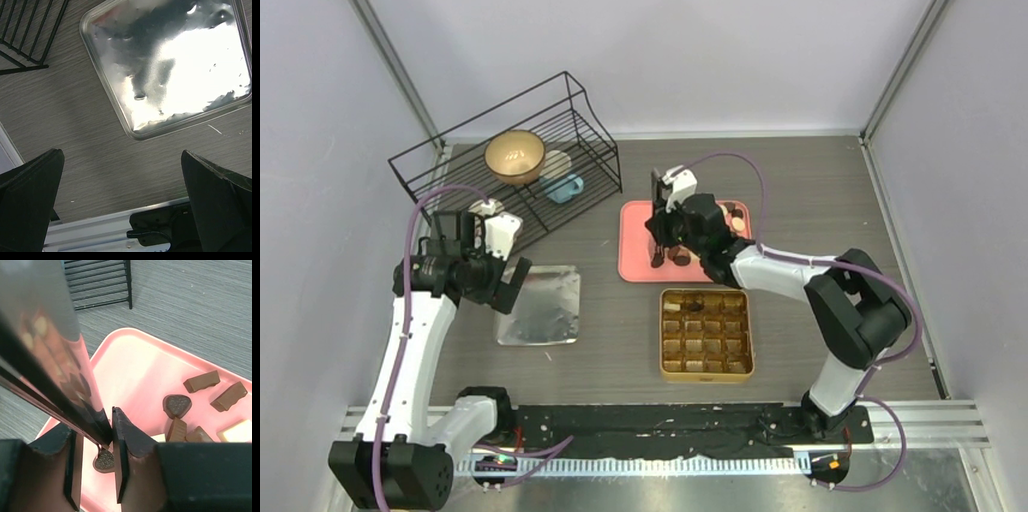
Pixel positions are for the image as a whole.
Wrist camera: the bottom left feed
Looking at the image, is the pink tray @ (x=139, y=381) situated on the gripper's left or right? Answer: Right.
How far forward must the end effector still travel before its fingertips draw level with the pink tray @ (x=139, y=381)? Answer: 9.3 cm.
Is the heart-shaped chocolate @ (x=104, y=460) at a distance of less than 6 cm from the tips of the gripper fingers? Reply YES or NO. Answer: NO.
